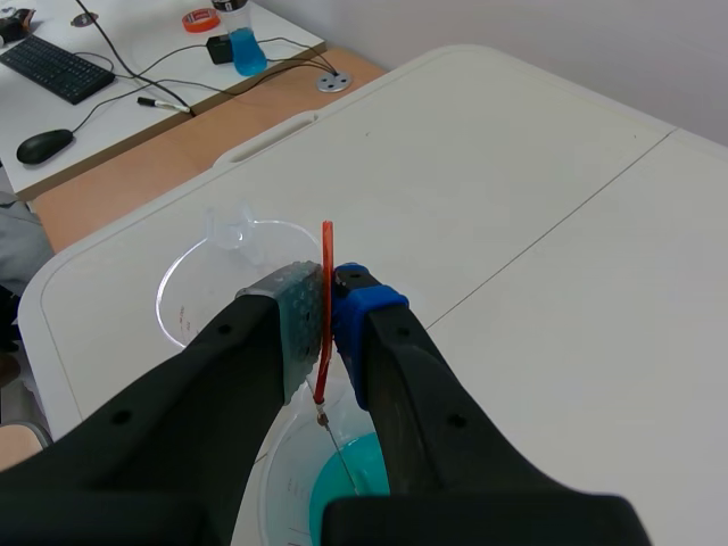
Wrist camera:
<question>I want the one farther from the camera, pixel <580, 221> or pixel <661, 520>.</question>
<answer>pixel <580, 221></answer>
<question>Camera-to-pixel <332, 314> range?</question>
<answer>~0.123 meters</answer>
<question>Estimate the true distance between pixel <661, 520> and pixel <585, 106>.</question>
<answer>~0.367 meters</answer>
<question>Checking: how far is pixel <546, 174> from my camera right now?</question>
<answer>~0.394 meters</answer>
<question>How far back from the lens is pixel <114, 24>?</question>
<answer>~1.194 meters</answer>
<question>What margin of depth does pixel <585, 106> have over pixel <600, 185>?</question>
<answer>~0.062 meters</answer>
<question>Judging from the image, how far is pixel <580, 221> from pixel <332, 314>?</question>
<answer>~0.303 meters</answer>
